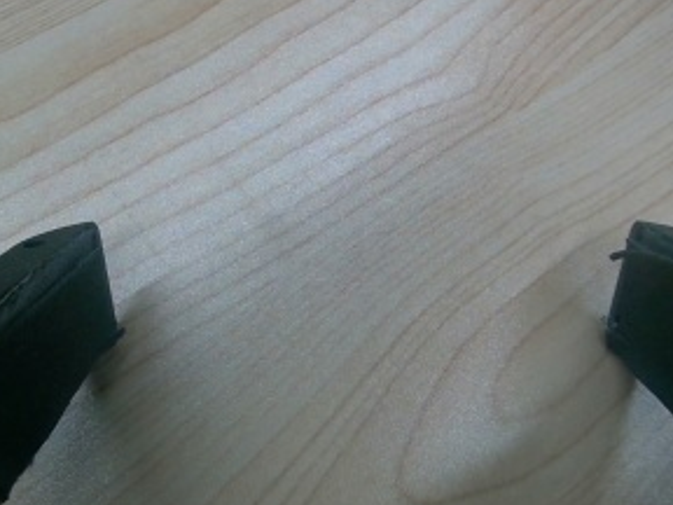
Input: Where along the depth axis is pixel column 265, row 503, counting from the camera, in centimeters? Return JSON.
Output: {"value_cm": 8.4}
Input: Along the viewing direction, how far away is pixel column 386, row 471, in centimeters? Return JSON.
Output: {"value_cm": 8.7}
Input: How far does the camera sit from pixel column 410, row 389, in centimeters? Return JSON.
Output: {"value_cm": 9.2}
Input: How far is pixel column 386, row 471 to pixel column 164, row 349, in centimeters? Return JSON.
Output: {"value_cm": 4.5}
